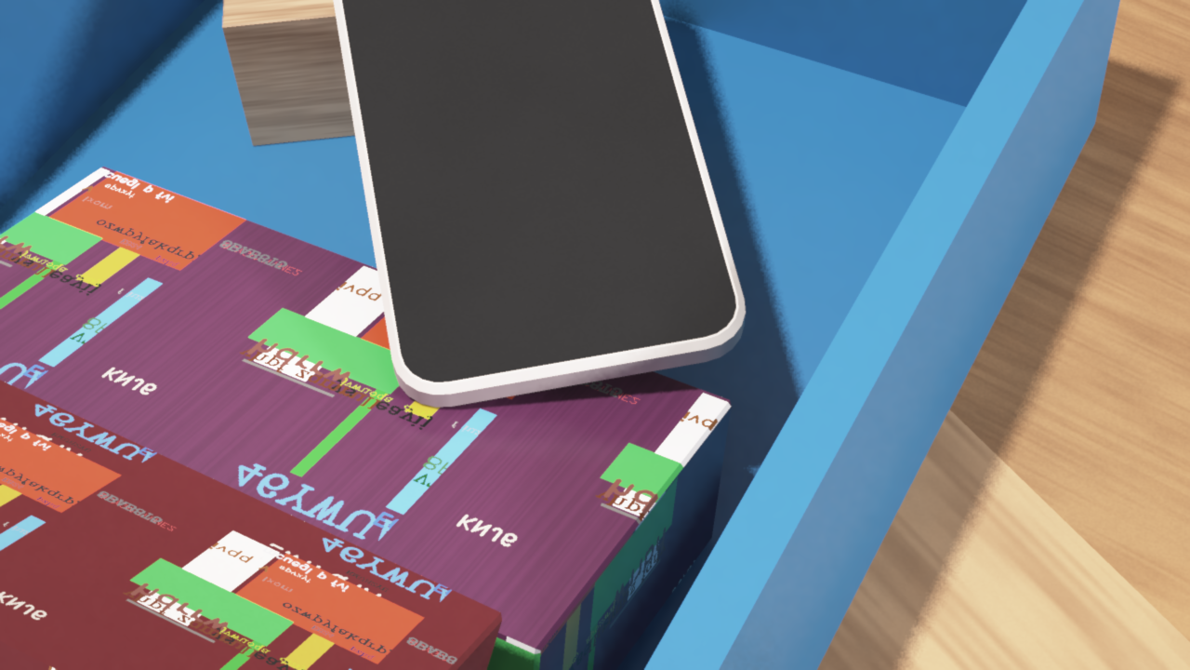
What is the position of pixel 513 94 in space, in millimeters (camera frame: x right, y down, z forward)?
(-18, -54, 429)

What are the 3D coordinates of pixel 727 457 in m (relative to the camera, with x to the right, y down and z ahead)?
(0.031, 0.028, 0.441)

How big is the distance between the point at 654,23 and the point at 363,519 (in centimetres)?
14.3

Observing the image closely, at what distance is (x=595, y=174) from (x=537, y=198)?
14mm

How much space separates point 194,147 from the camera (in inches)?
20.36

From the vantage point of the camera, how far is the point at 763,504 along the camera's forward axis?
0.344m

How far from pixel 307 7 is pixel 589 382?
0.144 m

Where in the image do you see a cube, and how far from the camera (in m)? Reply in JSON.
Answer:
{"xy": [288, 69], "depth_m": 0.497}

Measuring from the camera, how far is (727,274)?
15.82 inches

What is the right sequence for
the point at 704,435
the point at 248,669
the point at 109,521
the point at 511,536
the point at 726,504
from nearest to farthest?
1. the point at 248,669
2. the point at 109,521
3. the point at 511,536
4. the point at 704,435
5. the point at 726,504

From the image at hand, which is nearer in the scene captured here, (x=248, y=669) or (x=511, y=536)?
(x=248, y=669)

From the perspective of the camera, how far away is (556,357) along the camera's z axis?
1.284 ft

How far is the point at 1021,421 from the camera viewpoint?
17.61 inches

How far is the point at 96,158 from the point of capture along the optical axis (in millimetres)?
516

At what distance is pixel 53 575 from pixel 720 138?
259 millimetres

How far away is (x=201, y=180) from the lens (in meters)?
0.509

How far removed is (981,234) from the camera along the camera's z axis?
41.1 centimetres

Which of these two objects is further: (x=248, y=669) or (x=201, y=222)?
(x=201, y=222)
